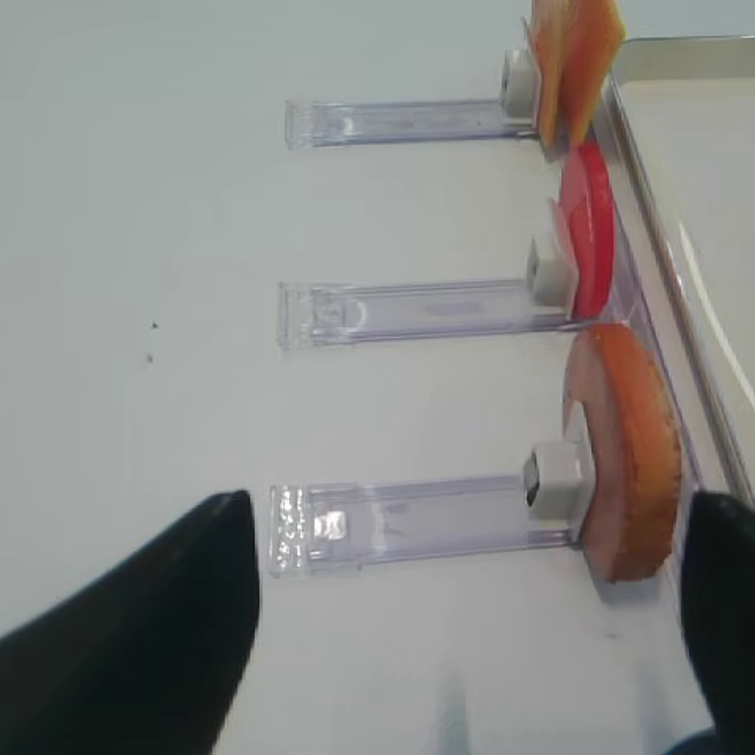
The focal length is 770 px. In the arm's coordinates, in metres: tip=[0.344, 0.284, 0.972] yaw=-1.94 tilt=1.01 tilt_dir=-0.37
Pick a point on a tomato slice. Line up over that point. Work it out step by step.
Tomato slice: at (589, 235)
Going straight down, the gripper lands at: (470, 746)
Error right in the image ≈ 0.057 m
Error up in the image ≈ 0.195 m
Image right, in the arm's axes = (cos(yaw), sin(yaw)) = (cos(-1.94), sin(-1.94)) = (-0.361, -0.933)
Image up, in the arm's axes = (-sin(yaw), cos(yaw)) = (0.933, -0.361)
Move = error right × image right + error up × image up = 0.057 × (-0.361, -0.933) + 0.195 × (0.933, -0.361) = (0.161, -0.124) m
Goal = tip + move = (0.344, 0.284) + (0.161, -0.124) = (0.505, 0.160) m
Length of the move = √(0.161² + (-0.124)²) = 0.203 m
Already lined up (within 0.02 m)? 0.203 ≥ 0.02, so no
